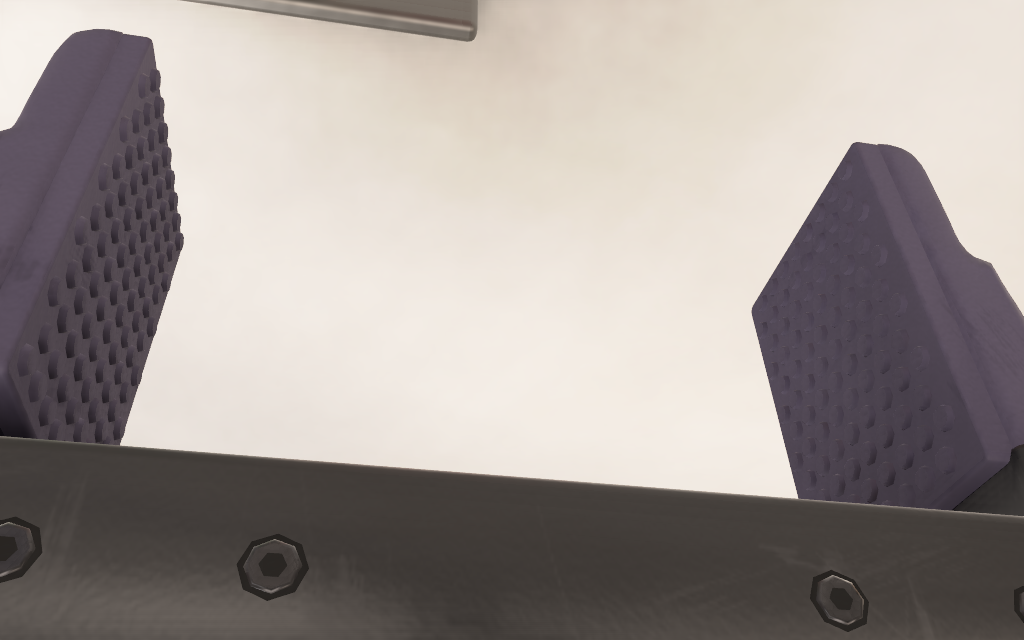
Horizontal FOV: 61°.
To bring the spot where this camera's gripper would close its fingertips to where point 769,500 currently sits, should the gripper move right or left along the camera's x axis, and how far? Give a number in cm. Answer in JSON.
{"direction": "right", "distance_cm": 2.3}

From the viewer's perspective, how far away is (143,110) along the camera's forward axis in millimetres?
108

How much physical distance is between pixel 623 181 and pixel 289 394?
240mm

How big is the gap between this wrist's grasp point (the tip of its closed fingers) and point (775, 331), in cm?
5.0

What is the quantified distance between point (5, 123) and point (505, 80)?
205 millimetres

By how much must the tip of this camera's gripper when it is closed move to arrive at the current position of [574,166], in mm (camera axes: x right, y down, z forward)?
(29, -48, 248)

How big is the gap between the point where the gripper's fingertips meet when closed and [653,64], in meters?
0.23

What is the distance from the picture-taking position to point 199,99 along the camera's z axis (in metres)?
0.35

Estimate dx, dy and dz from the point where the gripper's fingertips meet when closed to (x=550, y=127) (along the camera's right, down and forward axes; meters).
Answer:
(0.018, -0.061, 0.231)

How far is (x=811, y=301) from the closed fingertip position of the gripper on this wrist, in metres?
0.05

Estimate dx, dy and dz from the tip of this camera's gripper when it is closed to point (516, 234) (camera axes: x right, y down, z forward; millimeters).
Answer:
(4, -21, 279)

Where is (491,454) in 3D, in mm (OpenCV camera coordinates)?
(-13, 87, 562)

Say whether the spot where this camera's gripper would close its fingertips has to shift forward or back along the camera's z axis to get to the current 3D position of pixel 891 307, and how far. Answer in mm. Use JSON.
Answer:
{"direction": "back", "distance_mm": 22}

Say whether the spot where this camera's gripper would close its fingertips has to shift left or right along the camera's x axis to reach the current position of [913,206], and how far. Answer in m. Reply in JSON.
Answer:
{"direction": "right", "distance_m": 0.054}

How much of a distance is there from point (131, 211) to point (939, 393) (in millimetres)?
97

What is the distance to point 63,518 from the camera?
0.199 ft

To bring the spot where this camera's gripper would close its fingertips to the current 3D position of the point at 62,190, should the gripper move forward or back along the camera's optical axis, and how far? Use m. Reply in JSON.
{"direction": "back", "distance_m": 0.041}

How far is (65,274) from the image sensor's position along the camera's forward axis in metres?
0.09

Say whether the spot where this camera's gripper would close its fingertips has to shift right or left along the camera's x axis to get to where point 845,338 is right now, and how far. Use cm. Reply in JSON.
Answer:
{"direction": "right", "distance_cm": 4.7}

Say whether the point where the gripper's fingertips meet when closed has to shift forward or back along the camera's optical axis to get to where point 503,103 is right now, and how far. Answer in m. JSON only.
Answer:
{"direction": "forward", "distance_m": 0.221}
